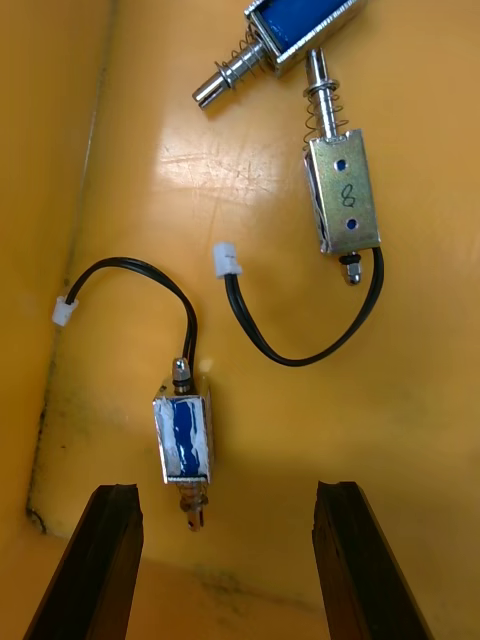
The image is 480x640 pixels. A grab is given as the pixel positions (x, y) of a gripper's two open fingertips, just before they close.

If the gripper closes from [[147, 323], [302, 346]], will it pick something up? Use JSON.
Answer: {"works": false, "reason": "slips"}

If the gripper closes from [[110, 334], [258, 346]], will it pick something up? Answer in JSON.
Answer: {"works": false, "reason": "blocked"}

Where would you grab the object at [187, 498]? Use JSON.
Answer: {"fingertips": [[134, 443], [247, 440]]}

